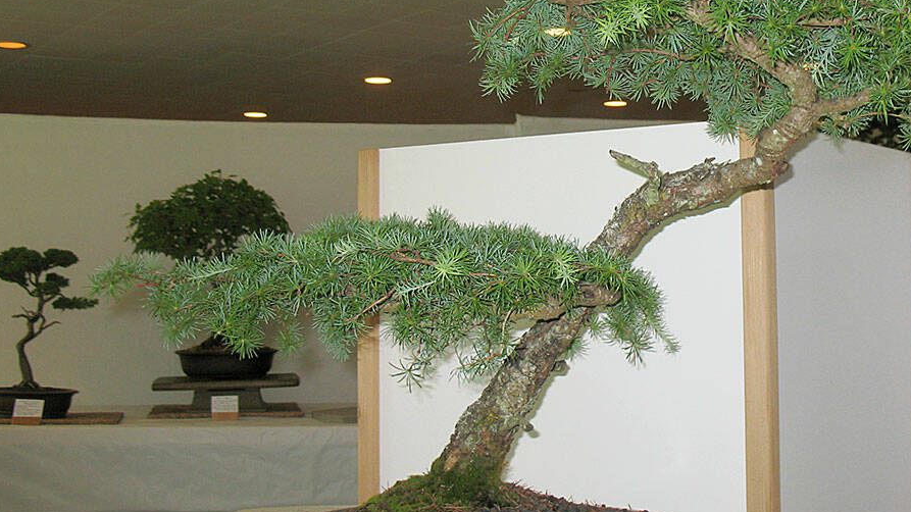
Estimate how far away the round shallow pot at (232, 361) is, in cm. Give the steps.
Endpoints: (180, 364), (272, 363)
Physical span ≈ 28.5 cm
Span in the image = √((272 − 180)² + (364 − 363)²) = 92 px
Focal length ≈ 1110 px
Distance = focal length × physical span / span in the image = 1110 × 28.5 / 92 = 343.9 cm
